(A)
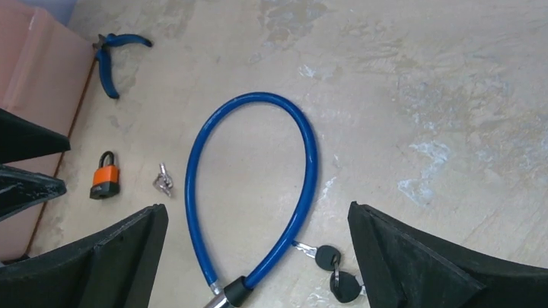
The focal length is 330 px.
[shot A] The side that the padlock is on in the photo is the left.
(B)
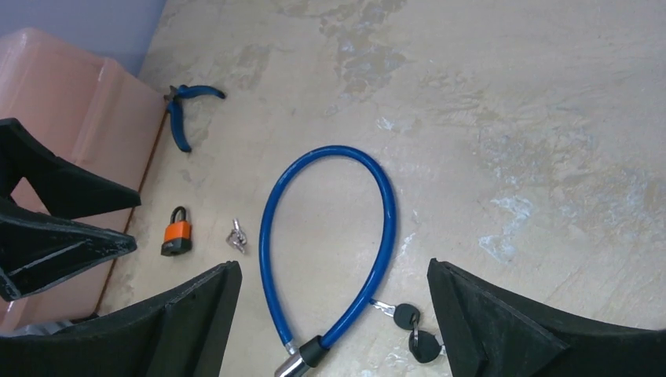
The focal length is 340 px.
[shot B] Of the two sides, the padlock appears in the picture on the left.
